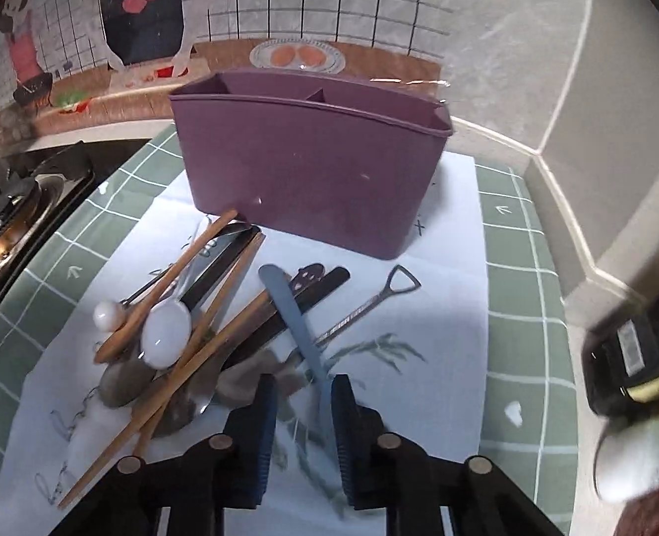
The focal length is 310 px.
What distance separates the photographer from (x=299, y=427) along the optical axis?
0.148m

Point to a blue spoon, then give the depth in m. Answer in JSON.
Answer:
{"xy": [296, 324], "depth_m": 0.181}

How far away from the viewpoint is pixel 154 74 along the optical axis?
0.337m

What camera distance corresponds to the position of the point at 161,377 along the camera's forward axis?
14.6 cm

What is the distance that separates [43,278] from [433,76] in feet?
1.444

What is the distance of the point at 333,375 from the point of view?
0.554 ft

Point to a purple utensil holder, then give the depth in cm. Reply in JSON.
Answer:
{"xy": [311, 166], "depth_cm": 18.4}

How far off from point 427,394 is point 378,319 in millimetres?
58

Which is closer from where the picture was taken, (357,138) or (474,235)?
(357,138)

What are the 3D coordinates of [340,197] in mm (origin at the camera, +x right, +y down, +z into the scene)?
(7, -46, 196)

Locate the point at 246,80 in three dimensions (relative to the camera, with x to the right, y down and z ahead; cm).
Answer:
(-6.6, -16.4, 22.0)

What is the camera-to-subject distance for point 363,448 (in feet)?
0.242

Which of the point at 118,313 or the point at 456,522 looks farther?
the point at 118,313

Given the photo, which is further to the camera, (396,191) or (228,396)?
(396,191)

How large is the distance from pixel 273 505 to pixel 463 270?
8.27 inches

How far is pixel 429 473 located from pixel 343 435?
3.1cm

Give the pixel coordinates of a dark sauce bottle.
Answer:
(642,344)

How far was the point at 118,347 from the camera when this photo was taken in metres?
0.154

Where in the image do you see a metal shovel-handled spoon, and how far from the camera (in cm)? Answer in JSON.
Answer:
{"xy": [375, 299], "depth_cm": 20.5}

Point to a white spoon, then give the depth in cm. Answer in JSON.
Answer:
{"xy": [166, 332], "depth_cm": 16.2}

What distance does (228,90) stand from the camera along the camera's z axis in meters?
0.227

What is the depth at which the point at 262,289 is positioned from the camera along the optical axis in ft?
0.664
